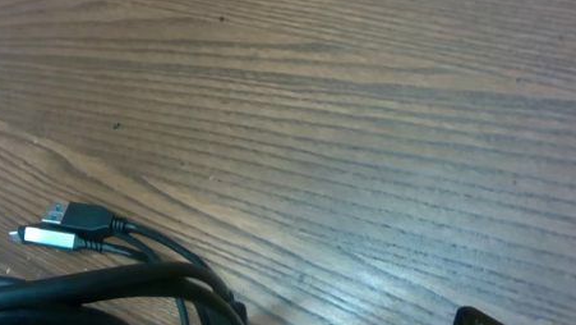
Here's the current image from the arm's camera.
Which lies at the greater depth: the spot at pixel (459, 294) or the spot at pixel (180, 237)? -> For the spot at pixel (459, 294) versus the spot at pixel (180, 237), the deeper object is the spot at pixel (180, 237).
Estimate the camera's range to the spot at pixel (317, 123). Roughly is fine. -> Measured from the camera, the spot at pixel (317, 123) is 248 millimeters away.
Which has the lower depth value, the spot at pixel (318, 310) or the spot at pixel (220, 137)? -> Weighing the spot at pixel (318, 310) against the spot at pixel (220, 137) for camera distance, the nearer is the spot at pixel (318, 310).
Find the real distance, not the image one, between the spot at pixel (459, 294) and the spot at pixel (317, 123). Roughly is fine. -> From the spot at pixel (459, 294) to the spot at pixel (317, 123) it is 118 millimeters.
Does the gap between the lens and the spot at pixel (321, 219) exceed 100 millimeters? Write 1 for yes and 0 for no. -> 1
